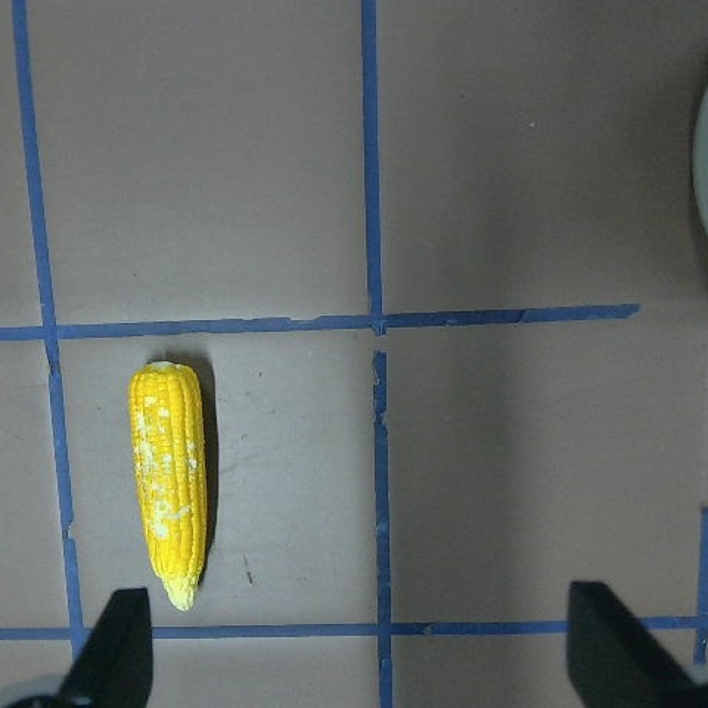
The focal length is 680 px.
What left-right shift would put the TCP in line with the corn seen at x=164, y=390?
Left by 11 centimeters.
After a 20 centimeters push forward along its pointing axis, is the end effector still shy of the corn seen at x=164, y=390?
Yes.
